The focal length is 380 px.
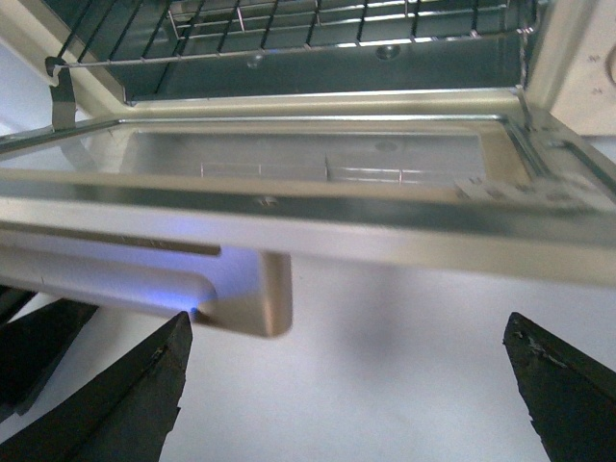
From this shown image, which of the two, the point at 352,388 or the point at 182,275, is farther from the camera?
the point at 352,388

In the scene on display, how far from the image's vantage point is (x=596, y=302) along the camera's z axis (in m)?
0.184

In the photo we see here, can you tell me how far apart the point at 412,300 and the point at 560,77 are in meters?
0.124

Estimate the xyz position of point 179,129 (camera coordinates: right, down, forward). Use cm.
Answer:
(-8.8, -7.3, 26.2)

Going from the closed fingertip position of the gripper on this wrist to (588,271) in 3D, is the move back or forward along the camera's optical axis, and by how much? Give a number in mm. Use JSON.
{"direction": "back", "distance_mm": 18}

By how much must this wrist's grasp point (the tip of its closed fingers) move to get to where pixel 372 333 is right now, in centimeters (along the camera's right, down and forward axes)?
(2.7, 3.0, 10.5)

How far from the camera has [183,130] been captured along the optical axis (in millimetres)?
261

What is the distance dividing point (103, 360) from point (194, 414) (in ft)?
0.251

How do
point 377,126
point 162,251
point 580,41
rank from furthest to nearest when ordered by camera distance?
point 377,126 > point 580,41 > point 162,251

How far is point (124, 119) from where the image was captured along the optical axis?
0.889ft

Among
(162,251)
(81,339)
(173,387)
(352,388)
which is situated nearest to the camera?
(173,387)

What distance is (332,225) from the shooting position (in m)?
0.092

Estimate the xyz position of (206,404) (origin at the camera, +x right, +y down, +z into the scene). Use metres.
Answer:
(-0.057, 0.095, 0.213)

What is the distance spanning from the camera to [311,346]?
0.692ft

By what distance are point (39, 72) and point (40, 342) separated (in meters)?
0.168

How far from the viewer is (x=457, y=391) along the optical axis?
18.4 cm

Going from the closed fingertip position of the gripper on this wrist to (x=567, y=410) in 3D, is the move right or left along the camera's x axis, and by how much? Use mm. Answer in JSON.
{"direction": "right", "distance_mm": 46}

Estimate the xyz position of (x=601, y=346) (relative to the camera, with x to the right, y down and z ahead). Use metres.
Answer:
(0.136, 0.052, 0.176)

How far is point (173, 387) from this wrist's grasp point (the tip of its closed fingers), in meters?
0.043

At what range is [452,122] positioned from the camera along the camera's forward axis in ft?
0.669

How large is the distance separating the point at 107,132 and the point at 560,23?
26.3 centimetres

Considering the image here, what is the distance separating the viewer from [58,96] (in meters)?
0.240

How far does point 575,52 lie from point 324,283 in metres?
0.158

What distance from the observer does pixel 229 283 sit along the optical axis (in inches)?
4.52

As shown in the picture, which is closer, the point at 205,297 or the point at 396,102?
the point at 205,297

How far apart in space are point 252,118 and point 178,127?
0.195 ft

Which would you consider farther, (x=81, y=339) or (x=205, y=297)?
(x=81, y=339)
